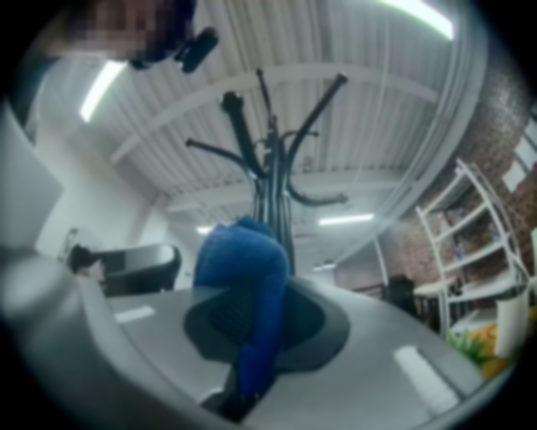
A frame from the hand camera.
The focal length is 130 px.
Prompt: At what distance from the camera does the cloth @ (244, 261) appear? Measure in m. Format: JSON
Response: {"estimate_m": 0.08}

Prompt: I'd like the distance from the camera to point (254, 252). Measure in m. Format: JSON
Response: {"estimate_m": 0.09}

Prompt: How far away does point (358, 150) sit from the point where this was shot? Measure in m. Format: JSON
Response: {"estimate_m": 1.65}

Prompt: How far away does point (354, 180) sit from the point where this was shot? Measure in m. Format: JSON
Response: {"estimate_m": 1.69}

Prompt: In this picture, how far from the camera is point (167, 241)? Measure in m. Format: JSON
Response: {"estimate_m": 2.70}

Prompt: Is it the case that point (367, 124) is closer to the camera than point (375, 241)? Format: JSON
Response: {"estimate": true}

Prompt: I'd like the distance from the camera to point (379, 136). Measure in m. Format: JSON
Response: {"estimate_m": 1.40}

